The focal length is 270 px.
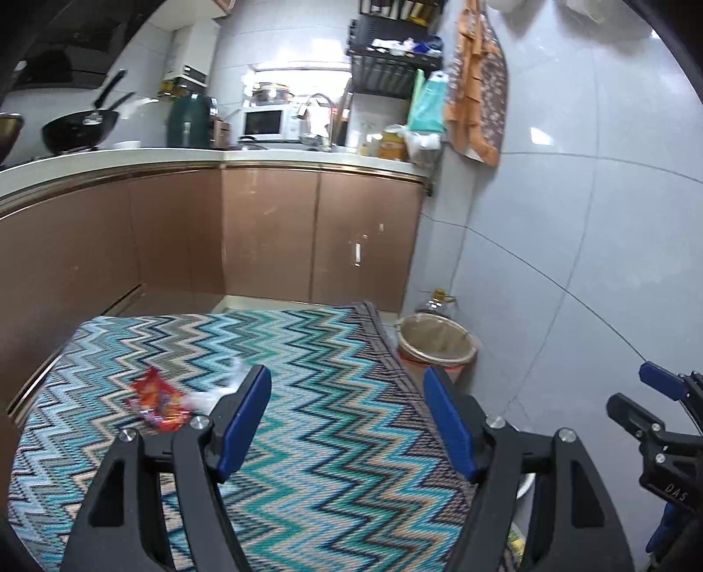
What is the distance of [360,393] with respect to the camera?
34.0 centimetres

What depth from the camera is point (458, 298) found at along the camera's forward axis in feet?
3.32

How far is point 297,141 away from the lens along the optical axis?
1.42 metres

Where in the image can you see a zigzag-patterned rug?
[308, 418]

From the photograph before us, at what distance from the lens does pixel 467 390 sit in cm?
83.4

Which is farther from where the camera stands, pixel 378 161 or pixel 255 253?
pixel 255 253

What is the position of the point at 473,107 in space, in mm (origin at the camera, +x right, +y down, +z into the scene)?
(431, -649, 686)

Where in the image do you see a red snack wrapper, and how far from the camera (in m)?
(158,403), 0.225 m

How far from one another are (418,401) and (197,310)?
99.7cm

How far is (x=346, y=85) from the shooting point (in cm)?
124.7

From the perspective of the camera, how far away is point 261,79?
132.9 cm

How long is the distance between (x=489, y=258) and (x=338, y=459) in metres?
0.78

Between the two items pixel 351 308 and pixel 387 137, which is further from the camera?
pixel 387 137

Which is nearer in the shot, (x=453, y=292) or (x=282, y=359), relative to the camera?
(x=282, y=359)

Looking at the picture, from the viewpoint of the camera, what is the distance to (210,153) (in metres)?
0.86

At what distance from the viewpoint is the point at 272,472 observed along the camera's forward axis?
0.22 m

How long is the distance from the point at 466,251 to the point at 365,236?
449 millimetres

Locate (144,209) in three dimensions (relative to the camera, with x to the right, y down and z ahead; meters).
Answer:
(-0.582, -0.247, 0.581)

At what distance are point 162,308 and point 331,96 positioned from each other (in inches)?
62.58
